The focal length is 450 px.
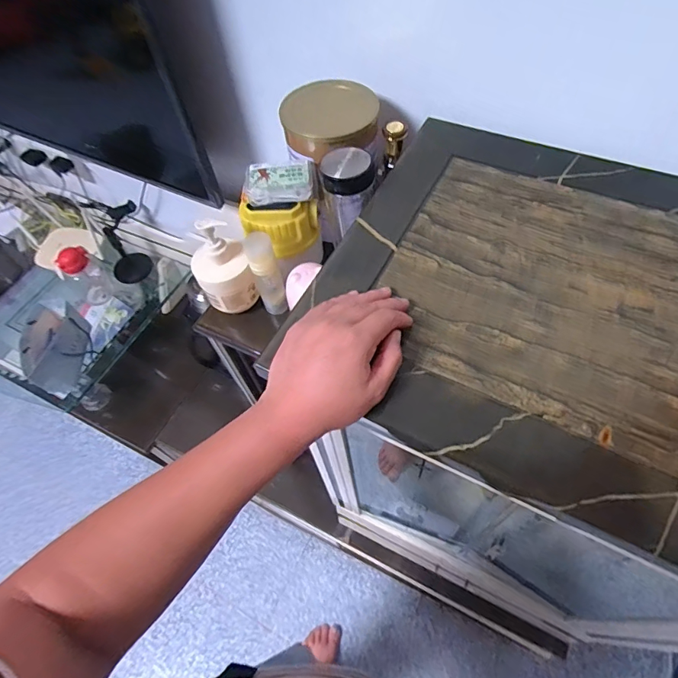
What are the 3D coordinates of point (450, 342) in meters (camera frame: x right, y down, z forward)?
(0.107, 0.002, 0.424)

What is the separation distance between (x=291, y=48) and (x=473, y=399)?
0.706 meters

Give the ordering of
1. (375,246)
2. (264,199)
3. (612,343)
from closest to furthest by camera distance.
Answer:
(612,343) < (375,246) < (264,199)

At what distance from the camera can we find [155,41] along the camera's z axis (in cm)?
64.1

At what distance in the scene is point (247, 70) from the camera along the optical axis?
76.0 cm

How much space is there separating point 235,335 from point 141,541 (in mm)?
382

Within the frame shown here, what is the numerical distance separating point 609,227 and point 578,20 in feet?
1.939

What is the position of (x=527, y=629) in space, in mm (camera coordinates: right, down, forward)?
(402, 617, 957)

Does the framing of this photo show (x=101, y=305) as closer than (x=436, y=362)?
No

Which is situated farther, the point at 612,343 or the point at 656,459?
the point at 612,343

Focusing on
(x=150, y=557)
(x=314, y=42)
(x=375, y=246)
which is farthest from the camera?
(x=314, y=42)

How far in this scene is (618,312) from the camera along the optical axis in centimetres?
42.5

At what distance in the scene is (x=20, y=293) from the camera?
60.17 inches

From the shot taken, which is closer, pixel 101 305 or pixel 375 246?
pixel 375 246

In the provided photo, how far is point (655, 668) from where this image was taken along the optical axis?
1.127 meters

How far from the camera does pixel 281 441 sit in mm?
362

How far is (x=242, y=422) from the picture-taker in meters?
0.374

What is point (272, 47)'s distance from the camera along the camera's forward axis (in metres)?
0.750

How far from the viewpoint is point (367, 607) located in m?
1.285

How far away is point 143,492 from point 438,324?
0.295 metres

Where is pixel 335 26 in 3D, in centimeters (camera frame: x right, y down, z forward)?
(-0.6, -55.5, 77.8)

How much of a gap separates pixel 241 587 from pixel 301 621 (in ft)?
0.691

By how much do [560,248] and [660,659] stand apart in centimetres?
125.2
